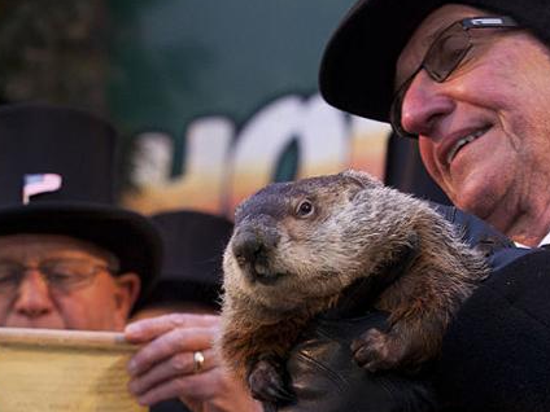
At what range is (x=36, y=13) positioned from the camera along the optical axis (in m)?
8.41

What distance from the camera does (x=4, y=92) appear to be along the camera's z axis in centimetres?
833

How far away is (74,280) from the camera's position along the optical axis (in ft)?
14.3

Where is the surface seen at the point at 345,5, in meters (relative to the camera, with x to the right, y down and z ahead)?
(0.37, -1.05, 8.56)

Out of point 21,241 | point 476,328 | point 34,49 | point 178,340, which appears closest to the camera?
point 476,328

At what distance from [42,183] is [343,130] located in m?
4.17

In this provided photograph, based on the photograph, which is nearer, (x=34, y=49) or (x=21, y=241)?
(x=21, y=241)

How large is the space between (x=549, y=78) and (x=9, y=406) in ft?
4.59

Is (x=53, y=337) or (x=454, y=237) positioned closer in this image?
(x=454, y=237)

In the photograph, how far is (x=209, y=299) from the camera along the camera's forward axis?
17.0 ft

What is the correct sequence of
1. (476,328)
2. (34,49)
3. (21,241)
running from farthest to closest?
(34,49)
(21,241)
(476,328)

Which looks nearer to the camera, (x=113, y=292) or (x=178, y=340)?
(x=178, y=340)

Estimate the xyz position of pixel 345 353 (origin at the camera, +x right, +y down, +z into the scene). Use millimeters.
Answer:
(94, 198, 2190)

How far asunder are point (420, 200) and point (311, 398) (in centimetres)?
35

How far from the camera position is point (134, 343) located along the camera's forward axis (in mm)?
3281

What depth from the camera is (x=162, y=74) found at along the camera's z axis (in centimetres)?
878

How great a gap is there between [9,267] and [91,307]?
247 millimetres

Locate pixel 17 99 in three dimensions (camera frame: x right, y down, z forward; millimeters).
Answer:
(-1294, -539, 8107)

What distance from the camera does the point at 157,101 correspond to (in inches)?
345

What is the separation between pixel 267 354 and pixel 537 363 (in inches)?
17.2

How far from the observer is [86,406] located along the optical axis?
3376 mm

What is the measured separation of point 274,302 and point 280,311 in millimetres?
20

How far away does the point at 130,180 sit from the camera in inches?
332
